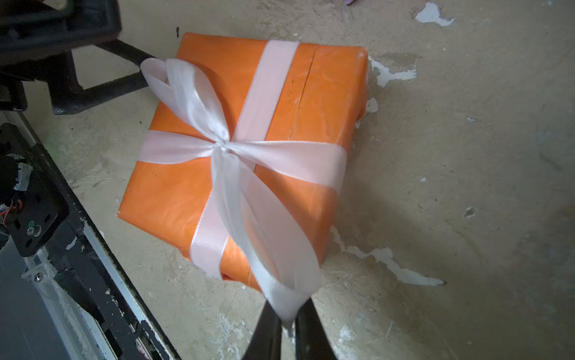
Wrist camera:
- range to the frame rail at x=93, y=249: 23 cm
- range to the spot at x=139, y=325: 20 cm
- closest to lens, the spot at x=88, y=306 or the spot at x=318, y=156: the spot at x=318, y=156
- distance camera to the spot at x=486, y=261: 15 cm
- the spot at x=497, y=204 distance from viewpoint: 15 cm
